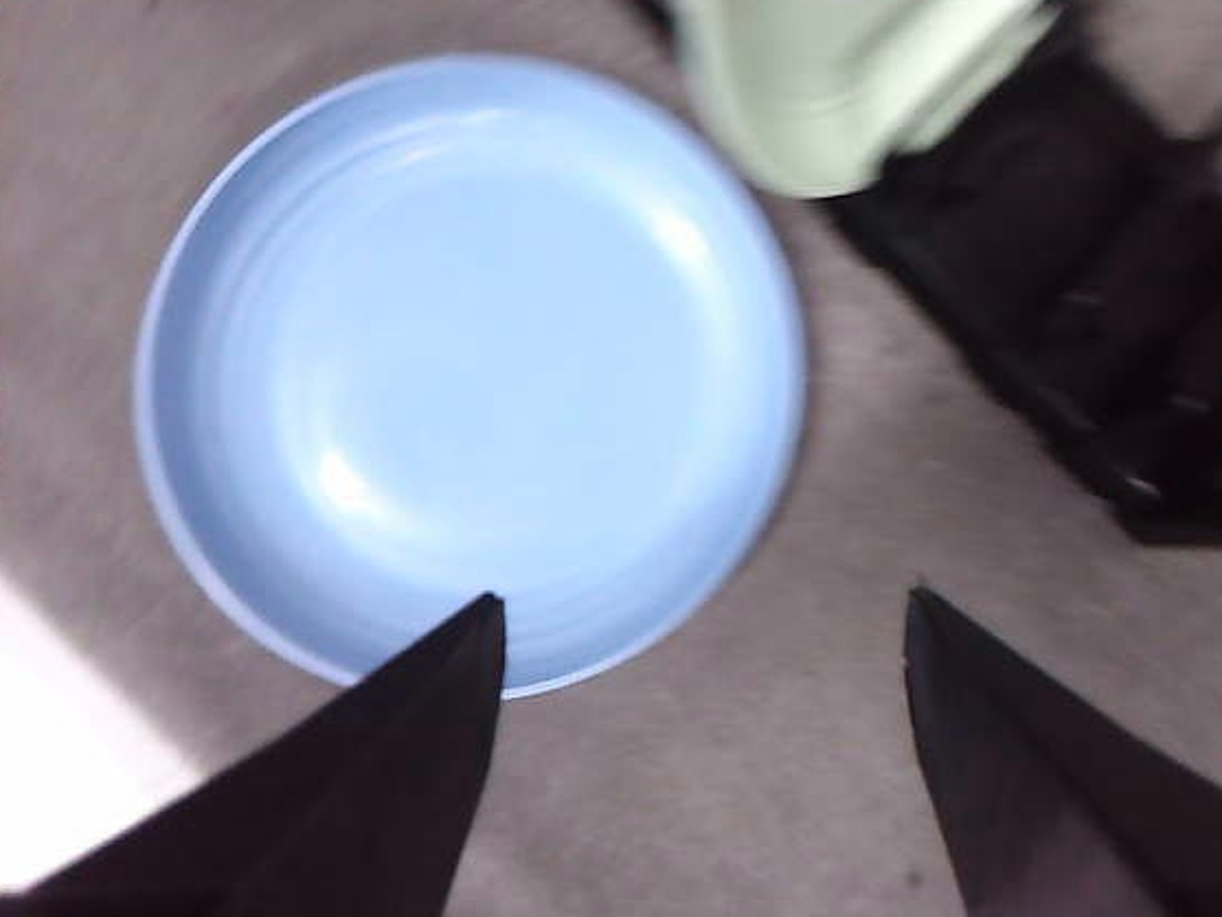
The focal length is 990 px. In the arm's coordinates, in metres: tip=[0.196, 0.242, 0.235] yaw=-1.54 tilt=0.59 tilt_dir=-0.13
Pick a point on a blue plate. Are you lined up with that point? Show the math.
Blue plate: pixel (470, 358)
Spot straight below the gripper: (635, 607)
Gap right in the picture ≈ -0.057 m
Gap up in the picture ≈ 0.080 m
Picture right, in the arm's axes = (cos(yaw), sin(yaw)) = (cos(-1.54), sin(-1.54)) = (0.031, -1.000)
Picture up, in the arm's axes = (-sin(yaw), cos(yaw)) = (1.000, 0.031)
Move = gap right · picture right + gap up · picture up = -0.057 · (0.031, -1.000) + 0.080 · (1.000, 0.031) = (0.078, 0.059) m
Target = tip + move = (0.196, 0.242) + (0.078, 0.059) = (0.274, 0.301) m
Length of the move = √(0.078² + 0.059²) = 0.098 m
Lined up (within 0.02 m)? 0.098 ≥ 0.02, so no
